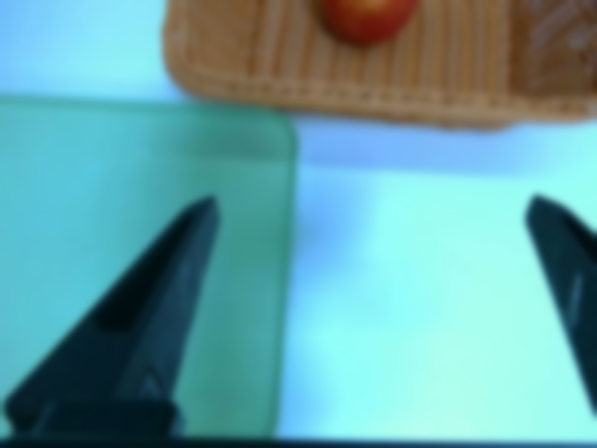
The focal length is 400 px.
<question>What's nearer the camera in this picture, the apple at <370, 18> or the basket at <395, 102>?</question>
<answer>basket</answer>
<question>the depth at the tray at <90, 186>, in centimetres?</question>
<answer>33.7</answer>
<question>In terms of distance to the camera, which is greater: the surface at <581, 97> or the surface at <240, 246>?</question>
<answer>surface at <240, 246></answer>
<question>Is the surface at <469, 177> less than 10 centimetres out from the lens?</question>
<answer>no</answer>
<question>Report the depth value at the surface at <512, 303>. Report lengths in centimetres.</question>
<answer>29.6</answer>
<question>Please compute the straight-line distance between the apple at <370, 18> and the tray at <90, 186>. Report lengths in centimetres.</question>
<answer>25.5</answer>
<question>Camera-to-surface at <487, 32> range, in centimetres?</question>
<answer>33.9</answer>
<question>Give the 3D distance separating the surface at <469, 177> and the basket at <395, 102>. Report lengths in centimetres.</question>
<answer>11.2</answer>
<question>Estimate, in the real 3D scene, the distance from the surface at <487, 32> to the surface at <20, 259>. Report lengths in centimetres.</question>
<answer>42.4</answer>
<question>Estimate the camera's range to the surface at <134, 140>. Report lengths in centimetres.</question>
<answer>34.3</answer>
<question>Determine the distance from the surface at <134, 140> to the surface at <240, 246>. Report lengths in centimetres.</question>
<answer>12.7</answer>
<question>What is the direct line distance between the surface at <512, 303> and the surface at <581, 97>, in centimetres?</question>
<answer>15.4</answer>
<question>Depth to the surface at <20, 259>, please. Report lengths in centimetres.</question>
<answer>32.6</answer>
